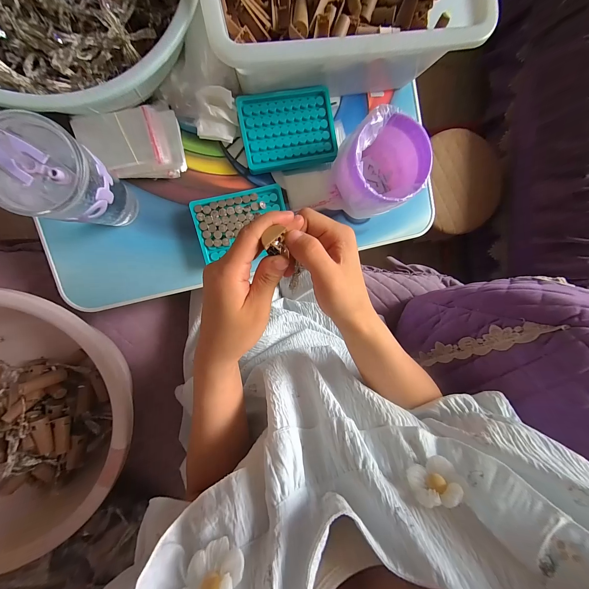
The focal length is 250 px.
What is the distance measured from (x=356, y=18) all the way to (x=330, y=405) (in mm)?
453

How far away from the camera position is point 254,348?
0.362 metres

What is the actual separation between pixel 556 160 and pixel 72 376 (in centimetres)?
106.6

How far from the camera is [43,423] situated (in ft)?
1.193

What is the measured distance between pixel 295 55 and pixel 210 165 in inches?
6.72

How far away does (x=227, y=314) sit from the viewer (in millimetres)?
185

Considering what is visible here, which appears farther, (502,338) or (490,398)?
(502,338)

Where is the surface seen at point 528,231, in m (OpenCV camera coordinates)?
(0.599, -0.160, 0.648)

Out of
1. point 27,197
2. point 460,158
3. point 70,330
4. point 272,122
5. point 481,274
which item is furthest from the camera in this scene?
point 481,274

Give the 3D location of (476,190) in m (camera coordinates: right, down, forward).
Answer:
(0.499, -0.284, 0.695)

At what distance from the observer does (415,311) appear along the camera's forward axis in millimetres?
450

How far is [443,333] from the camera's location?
1.221 ft

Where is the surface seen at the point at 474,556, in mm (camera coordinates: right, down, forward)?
(109, 159, 153)

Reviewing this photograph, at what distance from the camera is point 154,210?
37.9 cm

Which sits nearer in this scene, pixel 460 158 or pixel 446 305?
pixel 446 305

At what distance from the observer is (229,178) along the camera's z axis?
377 millimetres

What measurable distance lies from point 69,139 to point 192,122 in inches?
6.95

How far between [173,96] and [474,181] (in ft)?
2.436

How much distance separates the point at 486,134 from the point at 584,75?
0.341 m

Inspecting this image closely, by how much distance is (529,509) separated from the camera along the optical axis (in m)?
0.153

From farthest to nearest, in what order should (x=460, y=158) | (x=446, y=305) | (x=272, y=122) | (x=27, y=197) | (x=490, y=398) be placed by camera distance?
1. (x=460, y=158)
2. (x=446, y=305)
3. (x=272, y=122)
4. (x=490, y=398)
5. (x=27, y=197)

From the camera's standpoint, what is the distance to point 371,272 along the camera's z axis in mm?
559

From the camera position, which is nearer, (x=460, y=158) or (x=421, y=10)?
(x=421, y=10)
